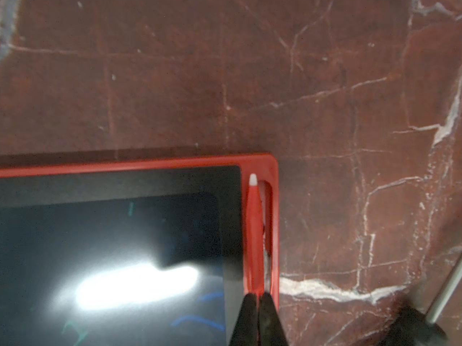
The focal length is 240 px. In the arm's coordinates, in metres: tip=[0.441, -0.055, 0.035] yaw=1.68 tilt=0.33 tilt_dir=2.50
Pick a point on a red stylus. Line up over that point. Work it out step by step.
Red stylus: at (253, 224)
Spot straight below the gripper: (252, 286)
Error right in the image ≈ 0.000 m
Error up in the image ≈ 0.028 m
Image right, in the arm's axes = (cos(yaw), sin(yaw)) = (cos(1.68), sin(1.68)) = (-0.109, 0.994)
Image up, in the arm's axes = (-sin(yaw), cos(yaw)) = (-0.994, -0.109)
Move = error right × image right + error up × image up = 0.000 × (-0.109, 0.994) + 0.028 × (-0.994, -0.109) = (-0.028, -0.003) m
Goal = tip + move = (0.441, -0.055) + (-0.028, -0.003) = (0.413, -0.058) m
Length of the move = √((-0.028)² + (-0.003)²) = 0.028 m
Already lined up (within 0.02 m)? 0.028 ≥ 0.02, so no
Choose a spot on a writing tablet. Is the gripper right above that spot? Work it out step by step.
Writing tablet: at (104, 168)
Spot straight below the gripper: (252, 286)
Error right in the image ≈ -0.052 m
Error up in the image ≈ 0.051 m
Image right, in the arm's axes = (cos(yaw), sin(yaw)) = (cos(1.68), sin(1.68)) = (-0.109, 0.994)
Image up, in the arm's axes = (-sin(yaw), cos(yaw)) = (-0.994, -0.109)
Move = error right × image right + error up × image up = -0.052 × (-0.109, 0.994) + 0.051 × (-0.994, -0.109) = (-0.045, -0.057) m
Goal = tip + move = (0.441, -0.055) + (-0.045, -0.057) = (0.396, -0.112) m
Length of the move = √((-0.045)² + (-0.057)²) = 0.073 m
Lined up (within 0.02 m)? 0.073 ≥ 0.02, so no
